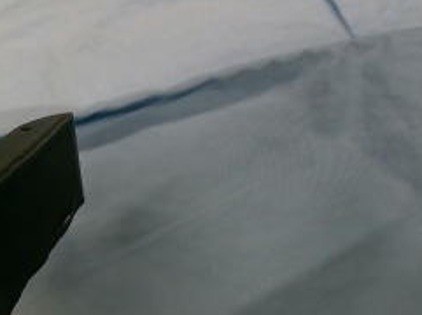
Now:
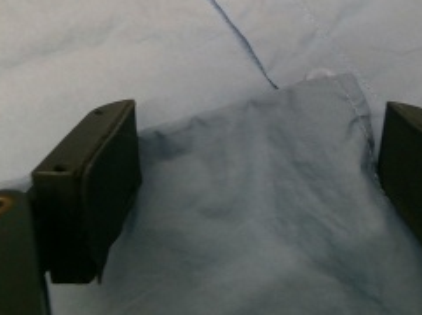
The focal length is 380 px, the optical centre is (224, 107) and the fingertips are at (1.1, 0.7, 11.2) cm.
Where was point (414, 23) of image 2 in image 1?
out of view
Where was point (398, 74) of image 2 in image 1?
out of view
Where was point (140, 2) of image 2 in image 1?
out of view
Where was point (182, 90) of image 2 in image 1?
[283, 36]
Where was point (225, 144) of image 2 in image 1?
[328, 75]
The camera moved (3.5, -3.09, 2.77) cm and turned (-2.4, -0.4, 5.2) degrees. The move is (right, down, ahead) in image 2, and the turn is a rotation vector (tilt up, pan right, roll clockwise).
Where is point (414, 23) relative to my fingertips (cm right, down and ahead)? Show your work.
Match in image 1: out of view, so can't triangulate
Depth ≈ 13.2 cm
Right of the camera = (x - centre x) × depth / focal length = (414 - 224) × 13.2 / 380 = 6.6 cm
Down from the camera = (y - centre y) × depth / focal length = (23 - 107) × 13.2 / 380 = -2.9 cm
From the fingertips = (right, down, depth) - fingertips = (6.6, -2.9, 13.2) - (1.1, 0.7, 11.2) = (5.5, -3.6, 2.0) cm
Would the fingertips close on that exact spot? no
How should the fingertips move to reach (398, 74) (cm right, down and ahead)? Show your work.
Match in image 1: out of view, so can't triangulate
Depth ≈ 12.3 cm
Right of the camera = (x - centre x) × depth / focal length = (398 - 224) × 12.3 / 380 = 5.6 cm
Down from the camera = (y - centre y) × depth / focal length = (74 - 107) × 12.3 / 380 = -1.1 cm
From the fingertips = (right, down, depth) - fingertips = (5.6, -1.1, 12.3) - (1.1, 0.7, 11.2) = (4.5, -1.8, 1.1) cm
Would the fingertips close on that exact spot? no
